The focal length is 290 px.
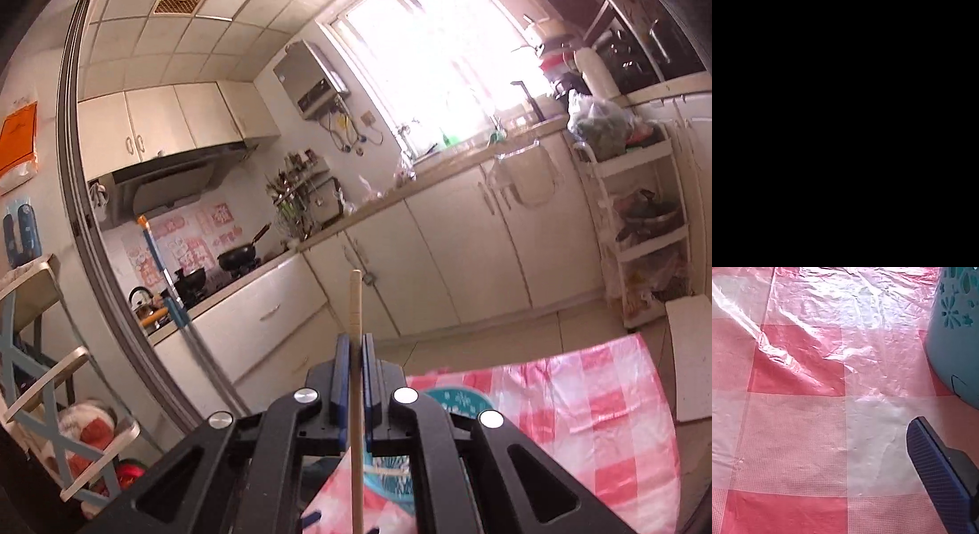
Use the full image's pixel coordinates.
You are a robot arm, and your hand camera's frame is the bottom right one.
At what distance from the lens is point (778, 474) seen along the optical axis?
132 millimetres

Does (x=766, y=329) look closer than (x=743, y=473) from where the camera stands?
No

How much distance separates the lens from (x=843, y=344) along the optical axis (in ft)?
0.598

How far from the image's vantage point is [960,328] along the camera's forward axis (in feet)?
0.458

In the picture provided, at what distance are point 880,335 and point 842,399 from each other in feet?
0.192

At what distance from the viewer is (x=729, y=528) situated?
11.3cm

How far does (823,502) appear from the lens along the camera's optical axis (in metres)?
0.127

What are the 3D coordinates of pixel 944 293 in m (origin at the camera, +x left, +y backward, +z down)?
(-0.056, -0.144, -0.055)

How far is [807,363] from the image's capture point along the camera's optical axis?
0.558 ft

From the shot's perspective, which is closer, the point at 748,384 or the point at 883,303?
the point at 748,384

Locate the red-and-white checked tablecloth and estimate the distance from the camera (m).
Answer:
[800, 388], 0.160 m

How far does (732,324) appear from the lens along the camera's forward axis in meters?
0.179

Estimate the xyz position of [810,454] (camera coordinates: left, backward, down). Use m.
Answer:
(0.016, -0.140, 0.027)

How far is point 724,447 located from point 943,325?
5.26 inches

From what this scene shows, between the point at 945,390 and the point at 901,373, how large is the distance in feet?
0.096

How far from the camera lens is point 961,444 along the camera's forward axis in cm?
15.1

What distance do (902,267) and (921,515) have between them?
20.6 centimetres

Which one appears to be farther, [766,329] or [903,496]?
[766,329]
